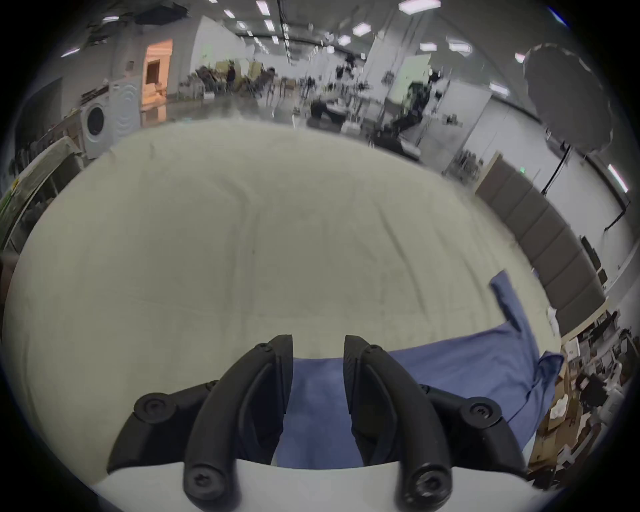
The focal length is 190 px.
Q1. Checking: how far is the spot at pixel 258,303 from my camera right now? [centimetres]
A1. Measured from the camera, the spot at pixel 258,303 is 17.0 cm away.

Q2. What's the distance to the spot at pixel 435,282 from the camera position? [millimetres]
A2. From the viewpoint of this photo, the spot at pixel 435,282 is 258 mm away.

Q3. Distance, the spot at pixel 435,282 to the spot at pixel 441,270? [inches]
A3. In the real scene, the spot at pixel 435,282 and the spot at pixel 441,270 are separated by 1.6 in, point to point.

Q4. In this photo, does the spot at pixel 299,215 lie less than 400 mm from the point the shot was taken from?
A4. yes

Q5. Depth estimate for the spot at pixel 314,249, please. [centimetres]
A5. The camera is separated from the spot at pixel 314,249 by 23.3 cm.

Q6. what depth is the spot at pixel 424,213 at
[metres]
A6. The spot at pixel 424,213 is at a depth of 0.410 m.

